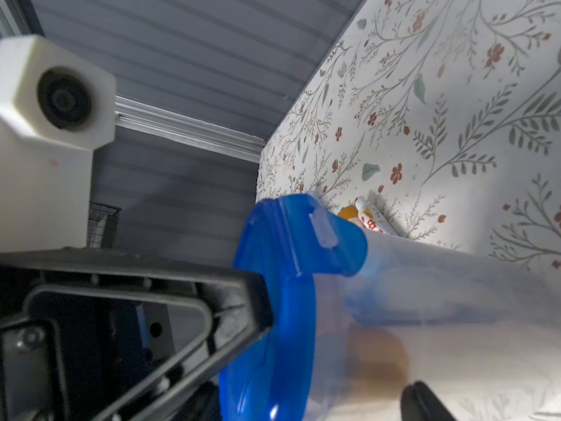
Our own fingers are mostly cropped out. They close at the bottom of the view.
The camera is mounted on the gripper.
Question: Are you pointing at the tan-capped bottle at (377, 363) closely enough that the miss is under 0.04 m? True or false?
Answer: true

